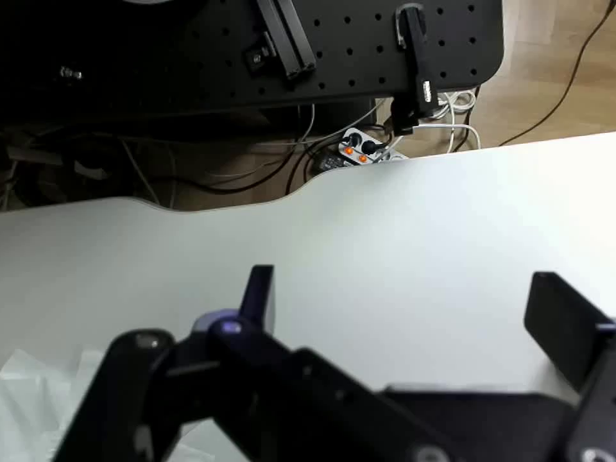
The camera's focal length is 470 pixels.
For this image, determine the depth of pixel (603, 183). around 561 millimetres
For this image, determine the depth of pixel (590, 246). around 568 millimetres
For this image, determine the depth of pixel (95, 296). around 596 millimetres
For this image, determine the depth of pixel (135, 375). around 96 millimetres
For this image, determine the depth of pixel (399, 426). around 74 millimetres
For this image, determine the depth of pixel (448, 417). around 88 millimetres
